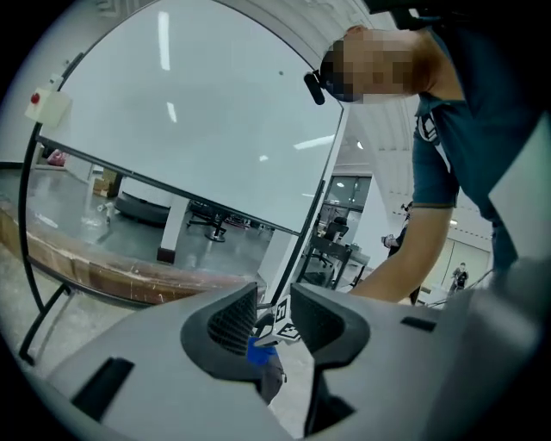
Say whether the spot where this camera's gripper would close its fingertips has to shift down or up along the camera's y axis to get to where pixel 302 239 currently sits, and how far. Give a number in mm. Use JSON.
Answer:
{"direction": "down", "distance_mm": 51}

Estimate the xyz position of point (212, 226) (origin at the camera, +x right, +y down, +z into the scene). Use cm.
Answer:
(-106.1, 12.7, 208.4)

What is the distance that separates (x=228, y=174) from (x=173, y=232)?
0.683 m

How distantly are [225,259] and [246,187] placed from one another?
1025mm

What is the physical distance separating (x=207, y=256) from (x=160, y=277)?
0.558 metres

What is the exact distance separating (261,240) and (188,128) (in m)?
2.593

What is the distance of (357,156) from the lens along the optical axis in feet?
15.062

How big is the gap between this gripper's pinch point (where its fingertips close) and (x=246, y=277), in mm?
1068

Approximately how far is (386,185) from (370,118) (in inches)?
75.81

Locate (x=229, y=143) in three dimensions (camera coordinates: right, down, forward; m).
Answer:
(-0.143, -0.241, 0.366)

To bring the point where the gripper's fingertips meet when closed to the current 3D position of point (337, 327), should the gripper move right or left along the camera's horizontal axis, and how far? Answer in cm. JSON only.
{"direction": "right", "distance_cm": 2.6}

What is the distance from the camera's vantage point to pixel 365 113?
137.8 centimetres

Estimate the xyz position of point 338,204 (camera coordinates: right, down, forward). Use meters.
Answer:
(3.010, -0.704, 5.731)

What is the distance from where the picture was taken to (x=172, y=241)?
2.463 ft

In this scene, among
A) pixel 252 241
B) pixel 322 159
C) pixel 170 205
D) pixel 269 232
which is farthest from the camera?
pixel 269 232

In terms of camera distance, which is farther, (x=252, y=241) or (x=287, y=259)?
(x=252, y=241)

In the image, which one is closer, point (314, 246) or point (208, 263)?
point (208, 263)

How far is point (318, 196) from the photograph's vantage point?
25.42 inches

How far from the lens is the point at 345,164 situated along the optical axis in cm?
548.1

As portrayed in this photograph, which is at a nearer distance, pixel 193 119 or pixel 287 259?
pixel 193 119

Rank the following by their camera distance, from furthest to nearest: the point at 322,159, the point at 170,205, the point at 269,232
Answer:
the point at 269,232 → the point at 170,205 → the point at 322,159

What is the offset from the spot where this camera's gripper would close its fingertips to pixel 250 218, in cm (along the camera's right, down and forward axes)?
(-9.5, -5.8, 36.3)

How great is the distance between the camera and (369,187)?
4.685m

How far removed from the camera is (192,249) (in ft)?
3.667

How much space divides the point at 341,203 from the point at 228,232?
17.416 ft

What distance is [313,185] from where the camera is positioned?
0.616 m

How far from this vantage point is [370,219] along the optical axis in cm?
444.7
